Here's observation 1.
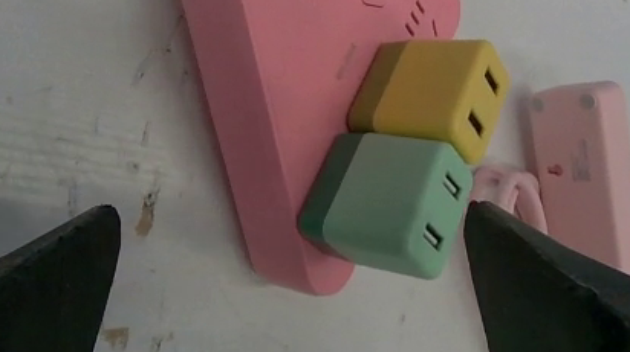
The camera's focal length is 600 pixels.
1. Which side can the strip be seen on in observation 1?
right
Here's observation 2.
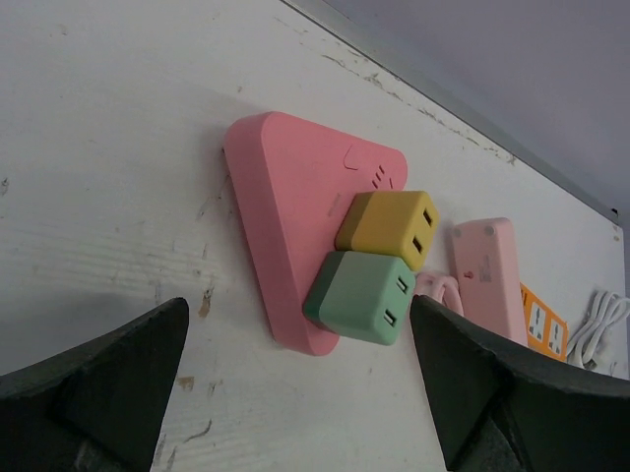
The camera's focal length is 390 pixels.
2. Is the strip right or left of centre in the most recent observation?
right
